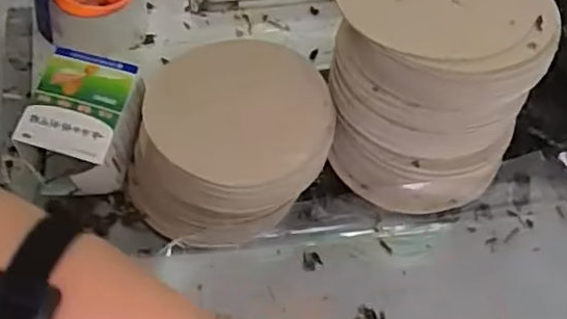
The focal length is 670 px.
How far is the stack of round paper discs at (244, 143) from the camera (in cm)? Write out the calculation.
Edge pixels: (134, 144), (331, 144)
Real size ≈ 17.2 cm
Apparent size = 331 - 134 = 197 px
Depth = focal length · real size / apparent size = 670 · 17.2 / 197 = 58.5 cm
